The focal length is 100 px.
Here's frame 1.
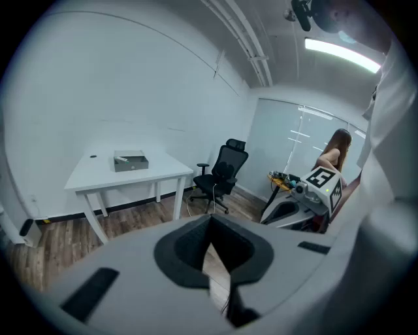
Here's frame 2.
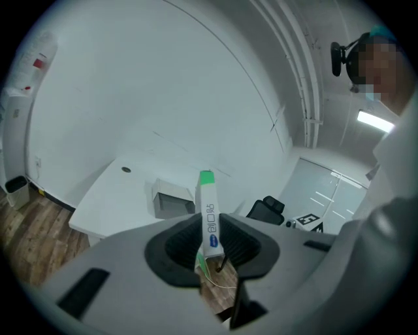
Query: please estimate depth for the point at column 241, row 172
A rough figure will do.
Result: approx. 4 feet
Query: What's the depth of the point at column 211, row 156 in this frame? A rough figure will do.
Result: approx. 3 feet
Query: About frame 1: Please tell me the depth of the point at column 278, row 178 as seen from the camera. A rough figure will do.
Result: approx. 5 feet
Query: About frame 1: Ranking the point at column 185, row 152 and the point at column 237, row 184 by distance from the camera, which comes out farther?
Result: the point at column 237, row 184
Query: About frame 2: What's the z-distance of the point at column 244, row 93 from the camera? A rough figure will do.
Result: approx. 3 feet
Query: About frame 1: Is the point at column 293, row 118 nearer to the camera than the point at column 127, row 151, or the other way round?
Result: the point at column 127, row 151
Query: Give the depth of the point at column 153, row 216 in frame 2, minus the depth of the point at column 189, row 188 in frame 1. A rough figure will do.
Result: -5 feet
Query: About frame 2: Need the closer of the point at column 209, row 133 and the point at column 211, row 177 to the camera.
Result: the point at column 211, row 177
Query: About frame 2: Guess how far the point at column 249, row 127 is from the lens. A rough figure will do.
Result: approx. 4 feet
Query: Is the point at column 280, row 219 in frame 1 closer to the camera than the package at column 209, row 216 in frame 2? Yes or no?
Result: no
